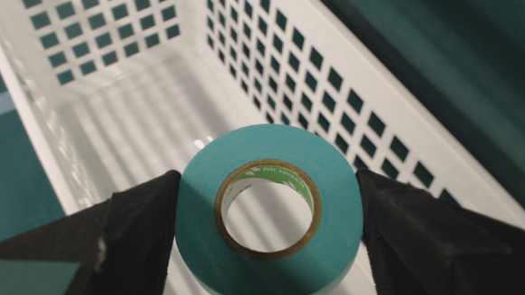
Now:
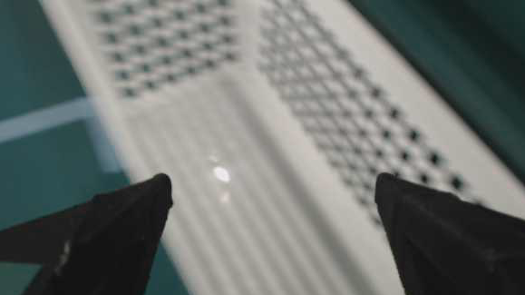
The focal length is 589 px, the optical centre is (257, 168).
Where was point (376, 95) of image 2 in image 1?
[317, 62]
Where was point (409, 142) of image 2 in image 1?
[353, 110]
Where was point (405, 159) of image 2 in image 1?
[351, 127]
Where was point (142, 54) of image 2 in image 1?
[77, 35]
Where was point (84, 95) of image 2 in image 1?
hidden
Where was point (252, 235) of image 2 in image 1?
hidden
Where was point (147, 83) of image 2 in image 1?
[84, 66]
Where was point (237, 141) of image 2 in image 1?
[184, 119]
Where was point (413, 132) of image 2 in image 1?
[355, 99]
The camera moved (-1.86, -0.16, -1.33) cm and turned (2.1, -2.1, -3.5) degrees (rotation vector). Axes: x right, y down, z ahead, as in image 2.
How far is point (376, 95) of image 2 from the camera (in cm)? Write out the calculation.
Match in image 1: (317, 62)
Lens distortion: small
With the camera's turn undone = (317, 62) rotated by (-2.1, 2.1, 3.5) degrees = (344, 88)
Disparity in x = 344 - 376 = -32 px
Pixels from centre = 344 - 257 = 87 px
Depth = (focal length * move right - pixels from centre * move ahead) / disparity = (589 * (-1.86) - 87 * (-1.33)) / (-32) = (-1095.54 - (-115.71)) / (-32) = -979.83 / (-32) = 30.6 cm
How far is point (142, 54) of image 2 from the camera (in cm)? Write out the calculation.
Match in image 1: (77, 35)
Lens distortion: small
With the camera's turn undone = (77, 35) rotated by (-2.1, 2.1, 3.5) degrees = (109, 49)
Disparity in x = 109 - 142 = -33 px
Pixels from centre = 109 - 257 = -148 px
Depth = (focal length * move right - pixels from centre * move ahead) / disparity = (589 * (-1.86) - (-148) * (-1.33)) / (-33) = (-1095.54 - 196.84) / (-33) = -1292.38 / (-33) = 39.2 cm
